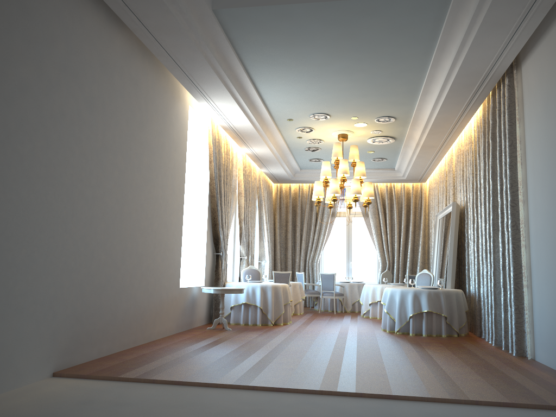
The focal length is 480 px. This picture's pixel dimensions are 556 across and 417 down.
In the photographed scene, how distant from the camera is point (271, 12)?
20.0 feet

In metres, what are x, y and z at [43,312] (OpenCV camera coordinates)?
(-2.31, 1.02, 4.74)

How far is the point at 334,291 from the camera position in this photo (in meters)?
13.2

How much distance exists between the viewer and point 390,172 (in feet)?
48.9

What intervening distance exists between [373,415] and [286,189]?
42.0 ft

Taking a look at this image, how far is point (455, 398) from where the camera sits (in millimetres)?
4275

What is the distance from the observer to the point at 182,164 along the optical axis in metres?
8.45

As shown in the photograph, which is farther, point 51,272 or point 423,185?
point 423,185

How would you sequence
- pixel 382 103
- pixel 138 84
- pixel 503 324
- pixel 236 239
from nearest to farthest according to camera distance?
pixel 138 84 < pixel 503 324 < pixel 382 103 < pixel 236 239

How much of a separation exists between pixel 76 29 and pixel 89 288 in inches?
115

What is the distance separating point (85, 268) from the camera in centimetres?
547

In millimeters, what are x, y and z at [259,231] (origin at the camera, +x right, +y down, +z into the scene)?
(-554, 703, 14676)

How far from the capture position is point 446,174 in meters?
12.3

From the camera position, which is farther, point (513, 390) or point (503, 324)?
point (503, 324)

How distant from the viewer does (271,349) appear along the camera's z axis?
6747mm

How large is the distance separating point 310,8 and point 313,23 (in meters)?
0.36

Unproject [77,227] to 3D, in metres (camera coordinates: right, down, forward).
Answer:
(-2.21, 0.21, 5.31)

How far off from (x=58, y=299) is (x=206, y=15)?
3.81 m

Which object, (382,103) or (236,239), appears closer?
(382,103)

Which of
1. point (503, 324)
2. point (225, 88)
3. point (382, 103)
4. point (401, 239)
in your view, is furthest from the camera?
point (401, 239)

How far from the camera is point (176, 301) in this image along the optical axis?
8218 mm

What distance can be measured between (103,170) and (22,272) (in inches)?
70.2

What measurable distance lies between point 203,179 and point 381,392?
257 inches
